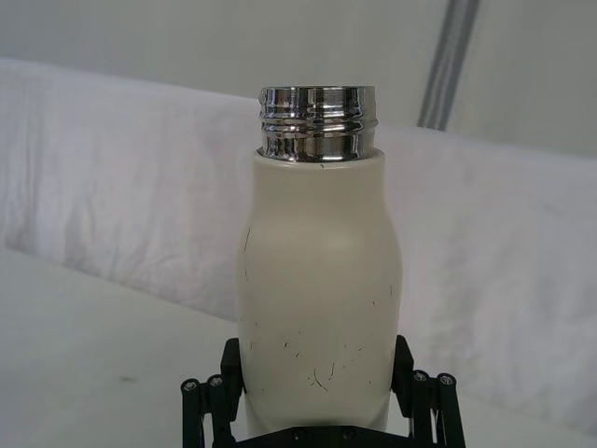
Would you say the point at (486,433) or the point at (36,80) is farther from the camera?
The point at (36,80).

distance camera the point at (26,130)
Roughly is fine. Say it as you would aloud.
Sixty-two centimetres.

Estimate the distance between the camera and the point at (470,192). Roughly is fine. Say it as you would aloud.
Forty-five centimetres.

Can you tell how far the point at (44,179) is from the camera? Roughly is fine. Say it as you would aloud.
Sixty-three centimetres.

